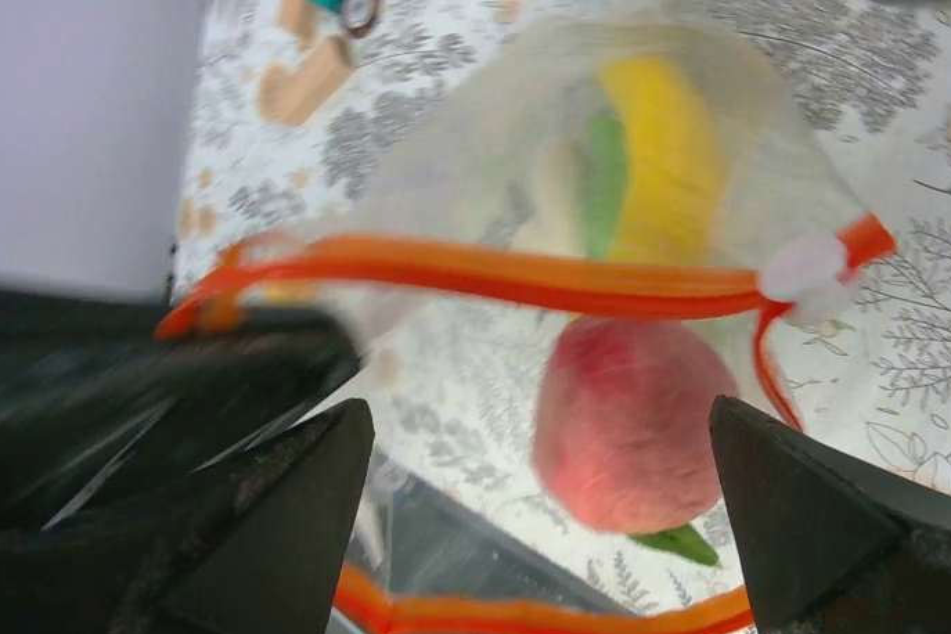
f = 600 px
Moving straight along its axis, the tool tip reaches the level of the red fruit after 2.1 cm.
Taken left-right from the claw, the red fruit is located 2.8 cm right.
